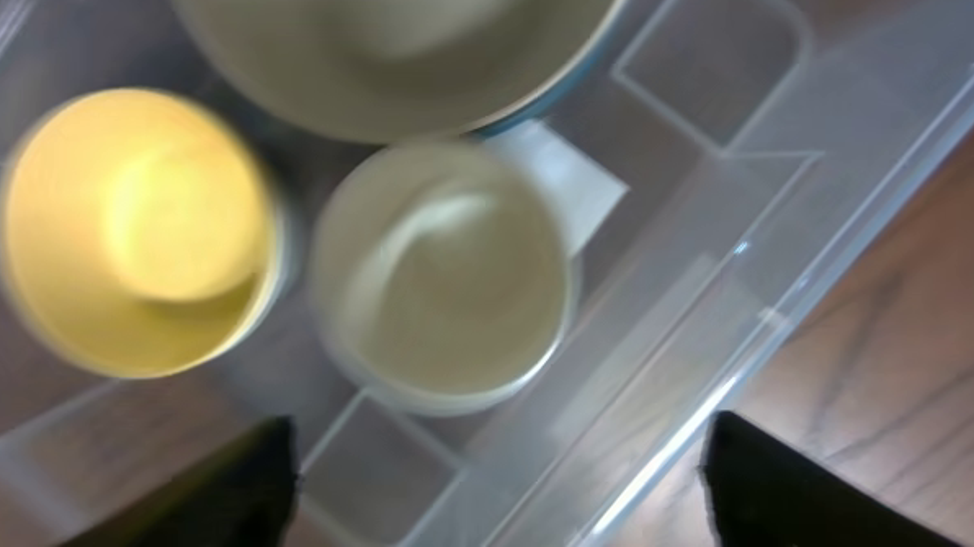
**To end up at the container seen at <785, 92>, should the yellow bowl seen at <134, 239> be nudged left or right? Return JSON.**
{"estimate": "right"}

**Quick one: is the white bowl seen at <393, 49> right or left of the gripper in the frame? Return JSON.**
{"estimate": "left"}

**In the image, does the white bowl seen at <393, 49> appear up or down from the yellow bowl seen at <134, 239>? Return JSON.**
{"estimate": "up"}

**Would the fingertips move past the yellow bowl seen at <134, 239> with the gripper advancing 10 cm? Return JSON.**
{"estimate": false}

